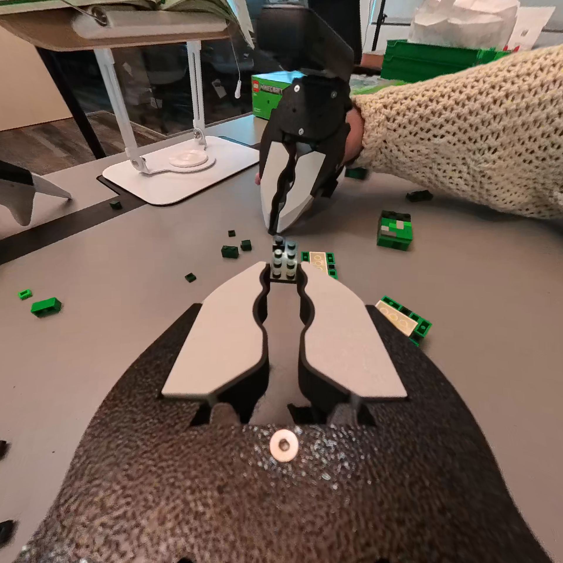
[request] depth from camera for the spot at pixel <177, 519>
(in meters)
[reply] About 0.040 meters.
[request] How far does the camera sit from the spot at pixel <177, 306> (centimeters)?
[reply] About 20.8 centimeters.
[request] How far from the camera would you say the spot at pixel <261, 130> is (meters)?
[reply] About 0.522 meters.
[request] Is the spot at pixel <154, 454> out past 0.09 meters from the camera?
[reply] No.
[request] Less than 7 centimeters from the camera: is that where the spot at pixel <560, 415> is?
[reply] No.
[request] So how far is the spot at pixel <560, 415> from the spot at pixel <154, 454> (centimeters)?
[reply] About 24.2 centimeters.
